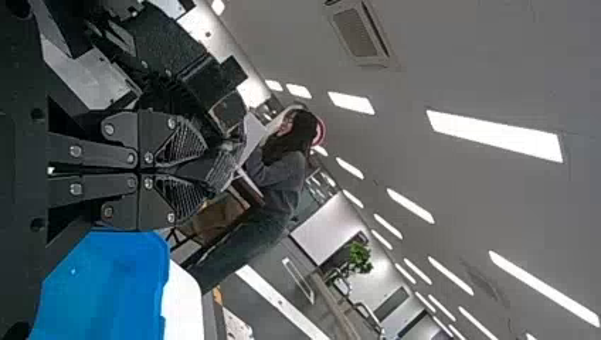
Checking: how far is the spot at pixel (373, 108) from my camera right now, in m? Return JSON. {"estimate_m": 4.15}
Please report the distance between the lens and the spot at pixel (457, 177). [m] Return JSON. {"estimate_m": 3.53}
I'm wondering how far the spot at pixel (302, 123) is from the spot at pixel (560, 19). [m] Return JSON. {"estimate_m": 1.51}
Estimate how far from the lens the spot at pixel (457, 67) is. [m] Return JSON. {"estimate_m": 2.47}
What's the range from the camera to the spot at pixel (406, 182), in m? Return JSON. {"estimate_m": 4.86}
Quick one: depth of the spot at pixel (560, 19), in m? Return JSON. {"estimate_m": 1.65}
